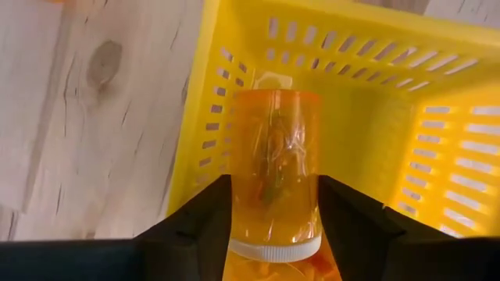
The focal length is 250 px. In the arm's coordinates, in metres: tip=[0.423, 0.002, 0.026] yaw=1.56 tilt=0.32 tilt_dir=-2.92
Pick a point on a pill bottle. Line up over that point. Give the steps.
Pill bottle: at (273, 156)
Going straight down, the gripper lands at: (279, 184)
Gap right in the image ≈ -0.002 m
Gap up in the image ≈ 0.014 m
Image right, in the arm's axes = (cos(yaw), sin(yaw)) = (cos(1.56), sin(1.56)) = (0.011, 1.000)
Image up, in the arm's axes = (-sin(yaw), cos(yaw)) = (-1.000, 0.011)
Move = gap right × image right + gap up × image up = -0.002 × (0.011, 1.000) + 0.014 × (-1.000, 0.011) = (-0.014, -0.002) m
Target = tip + move = (0.423, 0.002) + (-0.014, -0.002) = (0.409, 0.000) m
Distance to move = √((-0.014)² + (-0.002)²) = 0.014 m
Already lined up (within 0.02 m)? 0.014 < 0.02, so yes
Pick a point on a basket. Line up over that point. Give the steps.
Basket: at (437, 156)
Going straight down, the gripper lands at: (279, 184)
Gap right in the image ≈ 0.077 m
Gap up in the image ≈ 0.011 m
Image right, in the arm's axes = (cos(yaw), sin(yaw)) = (cos(1.56), sin(1.56)) = (0.011, 1.000)
Image up, in the arm's axes = (-sin(yaw), cos(yaw)) = (-1.000, 0.011)
Move = gap right × image right + gap up × image up = 0.077 × (0.011, 1.000) + 0.011 × (-1.000, 0.011) = (-0.010, 0.077) m
Target = tip + move = (0.423, 0.002) + (-0.010, 0.077) = (0.413, 0.079) m
Distance to move = √((-0.010)² + 0.077²) = 0.078 m
Already lined up (within 0.02 m)? 0.078 ≥ 0.02, so no
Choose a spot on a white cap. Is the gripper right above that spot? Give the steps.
White cap: at (276, 252)
Going straight down, the gripper lands at: (279, 184)
Gap right in the image ≈ -0.001 m
Gap up in the image ≈ -0.021 m
Image right, in the arm's axes = (cos(yaw), sin(yaw)) = (cos(1.56), sin(1.56)) = (0.011, 1.000)
Image up, in the arm's axes = (-sin(yaw), cos(yaw)) = (-1.000, 0.011)
Move = gap right × image right + gap up × image up = -0.001 × (0.011, 1.000) + (-0.021) × (-1.000, 0.011) = (0.021, -0.001) m
Target = tip + move = (0.423, 0.002) + (0.021, -0.001) = (0.444, 0.001) m
Distance to move = √(0.021² + (-0.001)²) = 0.021 m
Lined up (within 0.02 m)? 0.021 ≥ 0.02, so no
